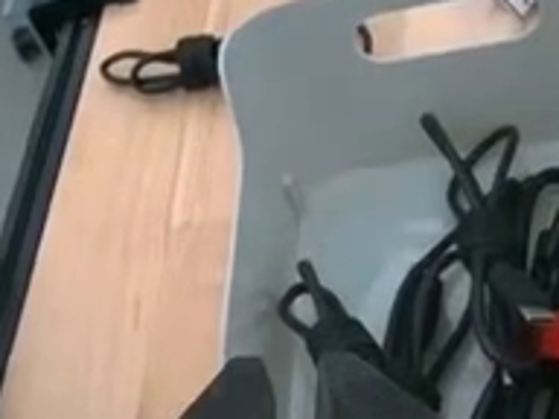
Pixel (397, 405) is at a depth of 8.9 cm.
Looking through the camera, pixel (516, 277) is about 27.1 cm away.
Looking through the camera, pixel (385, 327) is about 31.2 cm away.
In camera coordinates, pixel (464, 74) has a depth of 32.3 cm.
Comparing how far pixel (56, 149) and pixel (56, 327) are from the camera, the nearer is pixel (56, 327).
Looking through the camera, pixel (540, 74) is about 31.9 cm away.
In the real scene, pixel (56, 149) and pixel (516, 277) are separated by 23.1 cm, point to point.
